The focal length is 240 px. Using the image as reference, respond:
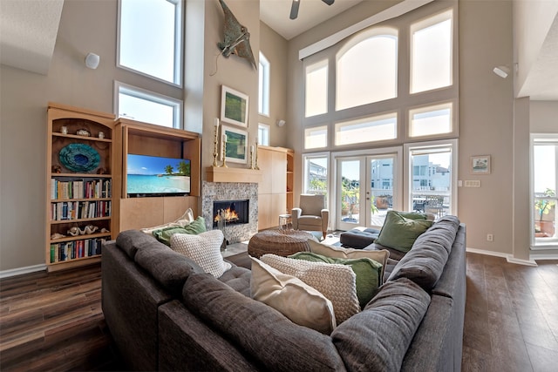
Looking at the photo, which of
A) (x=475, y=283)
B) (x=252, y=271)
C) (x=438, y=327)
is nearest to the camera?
(x=438, y=327)

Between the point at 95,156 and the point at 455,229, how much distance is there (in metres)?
4.38

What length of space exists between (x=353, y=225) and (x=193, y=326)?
523 cm

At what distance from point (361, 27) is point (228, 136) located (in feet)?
13.2

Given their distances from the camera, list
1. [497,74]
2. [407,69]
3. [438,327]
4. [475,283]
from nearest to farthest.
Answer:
[438,327], [475,283], [497,74], [407,69]

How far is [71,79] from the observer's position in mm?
3193

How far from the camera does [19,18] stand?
197 centimetres

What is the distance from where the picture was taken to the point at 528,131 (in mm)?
3584

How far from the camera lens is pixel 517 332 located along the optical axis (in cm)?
187

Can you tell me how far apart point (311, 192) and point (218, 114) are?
3.29 metres

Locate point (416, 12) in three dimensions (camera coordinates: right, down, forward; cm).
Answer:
(274, -346, 470)

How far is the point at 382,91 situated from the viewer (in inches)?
205

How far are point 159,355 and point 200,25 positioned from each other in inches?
185

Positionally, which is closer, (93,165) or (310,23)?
(93,165)

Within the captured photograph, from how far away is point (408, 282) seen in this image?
1.04 meters

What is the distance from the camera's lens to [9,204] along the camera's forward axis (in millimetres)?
2785

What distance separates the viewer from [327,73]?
609 centimetres

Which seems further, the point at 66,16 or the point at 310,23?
the point at 310,23

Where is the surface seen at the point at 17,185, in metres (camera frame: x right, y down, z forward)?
(-3.15, -0.01, 2.82)

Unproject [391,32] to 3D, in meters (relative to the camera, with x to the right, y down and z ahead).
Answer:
(2.42, -3.29, 5.04)

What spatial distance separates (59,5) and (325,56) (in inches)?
216

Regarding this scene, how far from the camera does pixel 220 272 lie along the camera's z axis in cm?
181

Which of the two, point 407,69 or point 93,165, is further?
point 407,69
